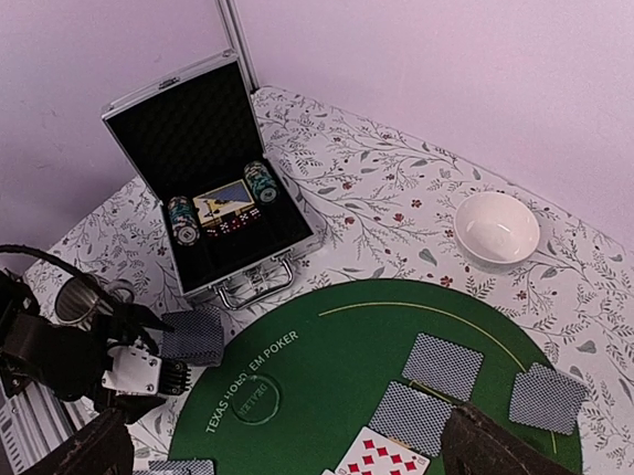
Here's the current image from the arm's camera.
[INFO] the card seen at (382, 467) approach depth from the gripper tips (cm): 14
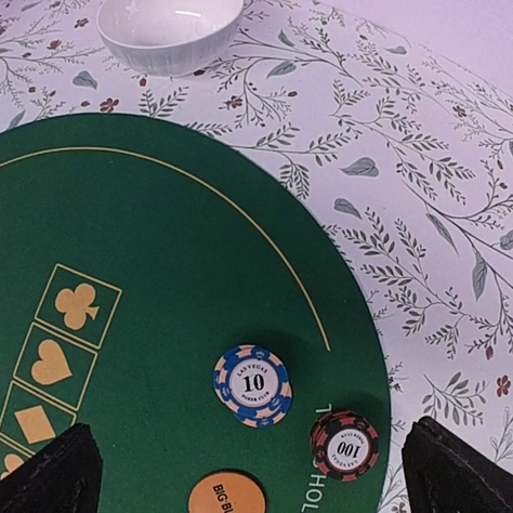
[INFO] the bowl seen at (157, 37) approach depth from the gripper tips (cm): 27
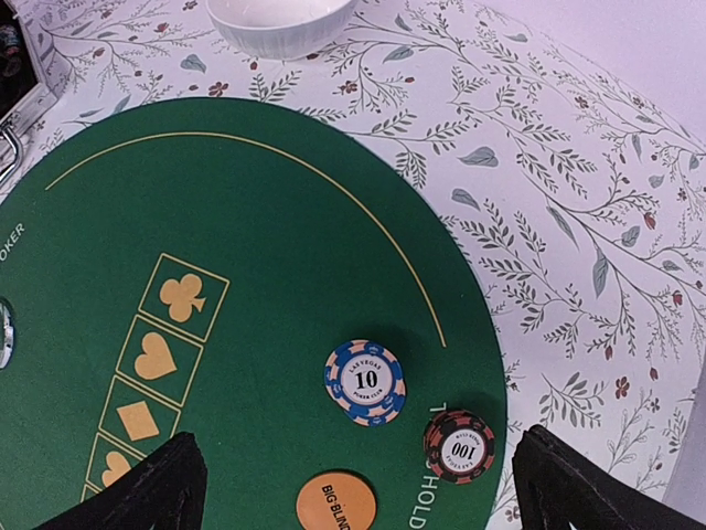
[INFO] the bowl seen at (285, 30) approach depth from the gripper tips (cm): 20
